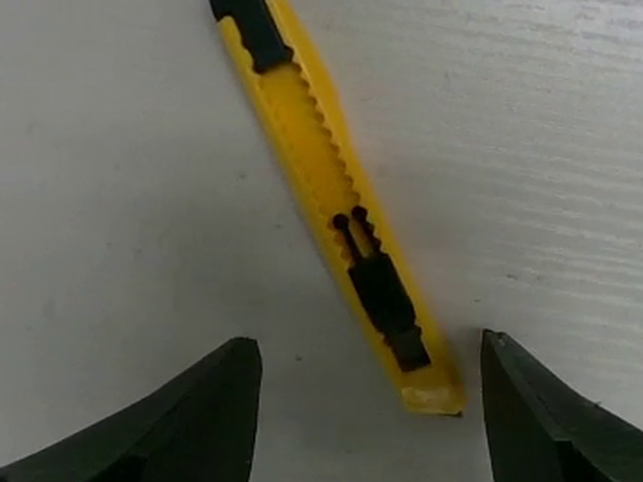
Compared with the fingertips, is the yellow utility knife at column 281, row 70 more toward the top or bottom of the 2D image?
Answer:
The yellow utility knife at column 281, row 70 is nearer the top of the 2D image than the fingertips.
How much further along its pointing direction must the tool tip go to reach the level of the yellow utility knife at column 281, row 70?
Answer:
3.7 centimeters from the fingertips.
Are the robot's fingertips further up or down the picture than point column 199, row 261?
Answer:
The robot's fingertips are further down in the picture.
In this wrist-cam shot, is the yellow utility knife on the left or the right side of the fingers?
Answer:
Left, that's it.
